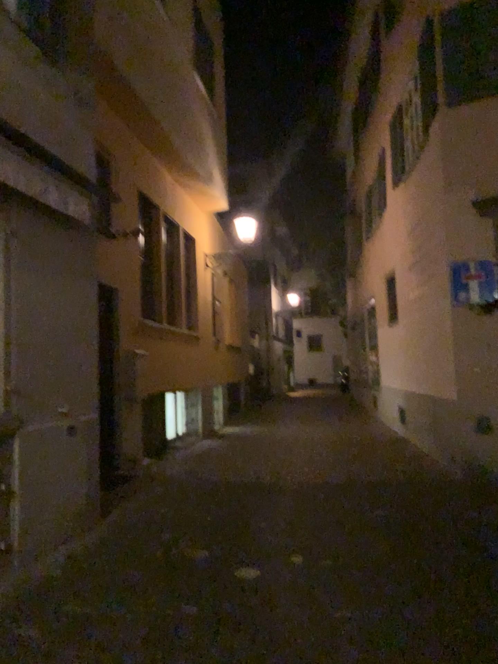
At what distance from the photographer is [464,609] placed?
323cm

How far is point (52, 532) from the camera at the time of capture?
4285 millimetres

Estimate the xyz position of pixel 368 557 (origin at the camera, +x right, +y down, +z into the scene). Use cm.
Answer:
(90, 173, 406)

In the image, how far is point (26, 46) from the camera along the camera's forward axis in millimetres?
4328

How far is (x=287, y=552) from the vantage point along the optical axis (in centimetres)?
421

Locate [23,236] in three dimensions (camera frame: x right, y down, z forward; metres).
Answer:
(-1.73, -0.68, 4.20)

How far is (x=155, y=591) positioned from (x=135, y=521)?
148 centimetres

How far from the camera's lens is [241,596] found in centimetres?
348

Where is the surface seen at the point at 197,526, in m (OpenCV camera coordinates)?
(-0.45, 1.79, 4.84)

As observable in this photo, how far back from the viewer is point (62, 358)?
468cm

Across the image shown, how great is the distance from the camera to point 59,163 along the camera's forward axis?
175 inches

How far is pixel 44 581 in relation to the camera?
12.0 ft

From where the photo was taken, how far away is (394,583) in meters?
3.60

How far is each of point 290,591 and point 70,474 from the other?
7.05 ft
